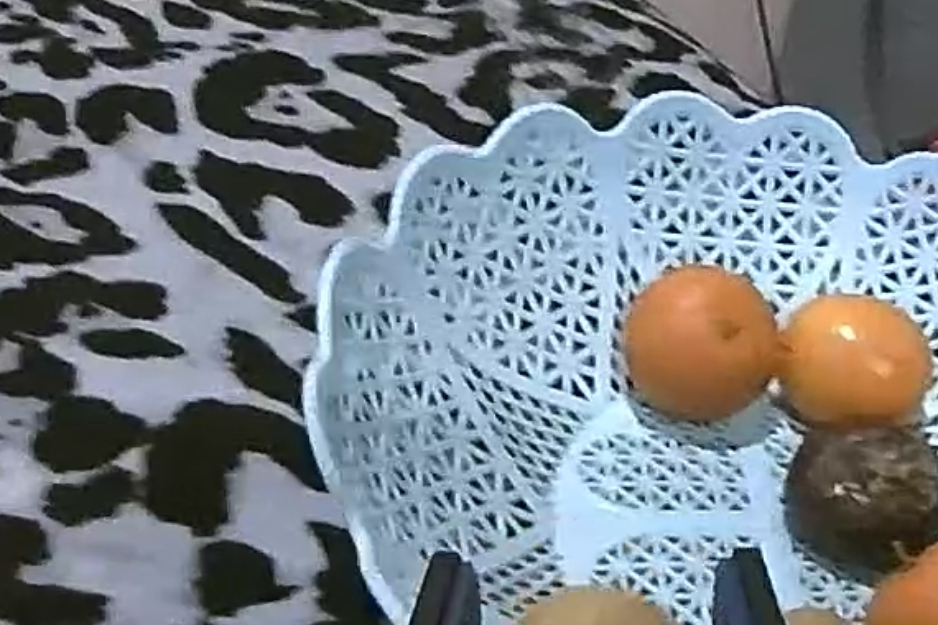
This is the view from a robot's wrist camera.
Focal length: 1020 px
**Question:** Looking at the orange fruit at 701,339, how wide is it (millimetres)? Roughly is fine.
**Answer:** 38 mm

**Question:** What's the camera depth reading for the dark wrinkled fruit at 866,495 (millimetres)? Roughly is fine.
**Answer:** 220 mm

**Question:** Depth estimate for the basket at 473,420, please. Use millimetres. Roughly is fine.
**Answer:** 232 mm

